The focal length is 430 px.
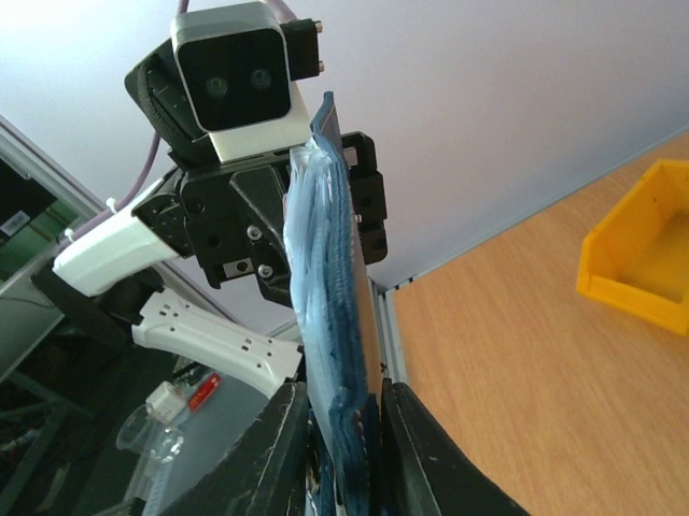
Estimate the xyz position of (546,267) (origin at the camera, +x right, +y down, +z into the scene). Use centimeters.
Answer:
(28.6, 1.7, 58.8)

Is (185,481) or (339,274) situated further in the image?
(185,481)

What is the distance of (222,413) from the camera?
2.673ft

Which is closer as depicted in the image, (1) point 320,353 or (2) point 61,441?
(1) point 320,353

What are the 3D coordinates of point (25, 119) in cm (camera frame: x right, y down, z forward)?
(-48.8, -20.9, 64.6)

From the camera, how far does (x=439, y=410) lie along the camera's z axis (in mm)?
534

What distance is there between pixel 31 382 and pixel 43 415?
298 millimetres

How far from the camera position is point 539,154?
688mm

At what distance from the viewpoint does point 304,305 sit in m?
0.076

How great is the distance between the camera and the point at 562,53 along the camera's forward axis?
0.605 m

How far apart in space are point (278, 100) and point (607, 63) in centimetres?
63.9

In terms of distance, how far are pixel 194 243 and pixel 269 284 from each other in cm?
4.3

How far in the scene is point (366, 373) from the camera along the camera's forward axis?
0.079m

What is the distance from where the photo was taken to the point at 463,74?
0.620 m

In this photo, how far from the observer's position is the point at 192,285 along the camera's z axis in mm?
814

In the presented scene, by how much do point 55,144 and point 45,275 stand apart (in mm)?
347

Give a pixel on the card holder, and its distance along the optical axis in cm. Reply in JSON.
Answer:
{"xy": [328, 290], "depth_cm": 7.5}

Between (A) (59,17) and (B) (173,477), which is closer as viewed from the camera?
(A) (59,17)
